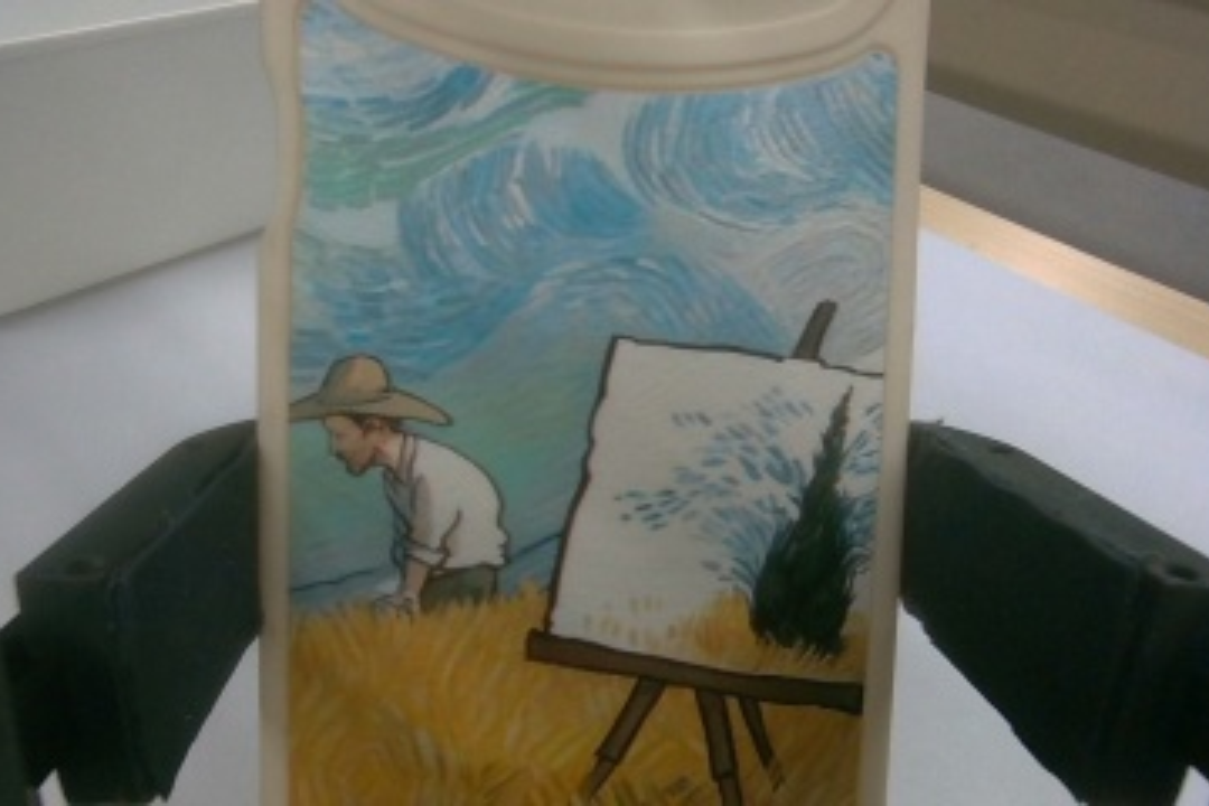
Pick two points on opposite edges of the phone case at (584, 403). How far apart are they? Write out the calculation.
Real span ≈ 6.8 cm
Edges: (263, 403), (905, 403)
Apparent span = 905 - 263 = 642 px
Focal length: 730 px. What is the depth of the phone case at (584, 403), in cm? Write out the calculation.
Depth = focal length * real span / apparent span = 730 * 6.8 / 642 = 7.7 cm
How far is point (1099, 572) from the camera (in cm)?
6.2
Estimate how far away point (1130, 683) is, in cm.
6.0
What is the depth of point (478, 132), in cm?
7.5
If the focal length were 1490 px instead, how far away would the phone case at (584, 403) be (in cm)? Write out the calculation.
Depth = focal length * real span / apparent span = 1490 * 6.8 / 642 = 15.8 cm
